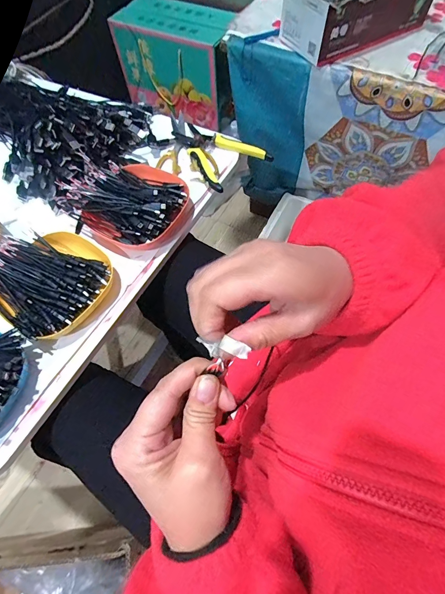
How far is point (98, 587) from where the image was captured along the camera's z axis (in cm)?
56.4

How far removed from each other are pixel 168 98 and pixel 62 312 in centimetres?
82.4

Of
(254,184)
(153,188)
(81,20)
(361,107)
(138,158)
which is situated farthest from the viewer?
(254,184)

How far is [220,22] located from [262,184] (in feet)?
1.261

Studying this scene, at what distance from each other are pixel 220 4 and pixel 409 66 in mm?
572

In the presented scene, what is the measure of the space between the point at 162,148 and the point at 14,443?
469mm

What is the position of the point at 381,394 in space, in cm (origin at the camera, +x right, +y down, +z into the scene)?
(10.2, 6.3, 21.6)

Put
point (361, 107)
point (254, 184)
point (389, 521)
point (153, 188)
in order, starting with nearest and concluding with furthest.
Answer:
point (389, 521) < point (153, 188) < point (361, 107) < point (254, 184)

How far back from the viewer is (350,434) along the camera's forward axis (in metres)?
0.199

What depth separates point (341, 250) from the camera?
0.246m

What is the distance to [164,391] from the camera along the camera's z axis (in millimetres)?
206

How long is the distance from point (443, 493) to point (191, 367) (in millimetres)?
148

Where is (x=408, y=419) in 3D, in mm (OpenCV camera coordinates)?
(109, 72, 199)

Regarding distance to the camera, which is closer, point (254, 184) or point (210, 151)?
point (210, 151)

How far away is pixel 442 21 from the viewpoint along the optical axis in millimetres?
648

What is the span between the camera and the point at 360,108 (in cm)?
64.3

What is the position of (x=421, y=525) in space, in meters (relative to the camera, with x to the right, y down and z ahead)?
(0.098, 0.113, 0.167)

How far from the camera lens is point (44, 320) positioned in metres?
0.382

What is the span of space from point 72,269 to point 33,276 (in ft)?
0.156

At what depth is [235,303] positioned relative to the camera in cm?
20.2

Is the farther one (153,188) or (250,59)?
(250,59)

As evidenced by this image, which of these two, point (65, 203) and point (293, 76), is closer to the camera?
point (65, 203)

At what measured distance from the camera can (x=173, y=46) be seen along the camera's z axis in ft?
2.708
